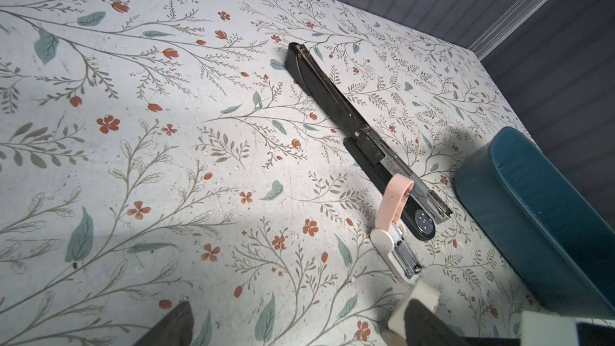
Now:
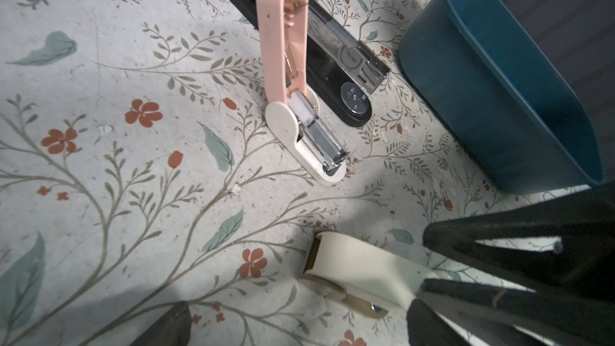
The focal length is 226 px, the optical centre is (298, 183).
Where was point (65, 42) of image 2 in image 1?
[279, 186]
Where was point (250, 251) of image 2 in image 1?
[361, 323]
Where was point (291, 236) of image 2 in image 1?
[383, 317]
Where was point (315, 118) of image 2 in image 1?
[402, 239]
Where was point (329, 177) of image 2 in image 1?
[408, 279]
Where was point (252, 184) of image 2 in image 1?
[361, 277]
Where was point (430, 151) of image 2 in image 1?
[479, 264]
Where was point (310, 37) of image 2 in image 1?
hidden
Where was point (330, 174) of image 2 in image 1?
[409, 277]
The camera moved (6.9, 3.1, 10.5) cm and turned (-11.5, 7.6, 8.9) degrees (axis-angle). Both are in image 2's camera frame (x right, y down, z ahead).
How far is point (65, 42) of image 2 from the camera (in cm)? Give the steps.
Match in image 1: (279, 186)
Lens distortion: small, but non-square pixels can throw off triangulation
Depth by eye ≈ 11.7 cm
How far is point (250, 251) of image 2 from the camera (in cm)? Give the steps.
Match in image 1: (361, 323)
Lens distortion: small, but non-square pixels can throw off triangulation
Depth by eye ≈ 12.3 cm
